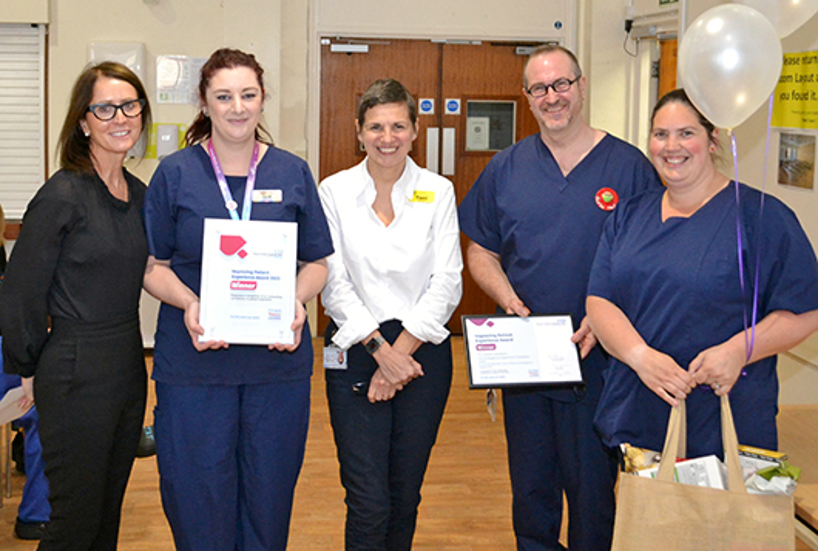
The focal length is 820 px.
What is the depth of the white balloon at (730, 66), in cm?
191.9
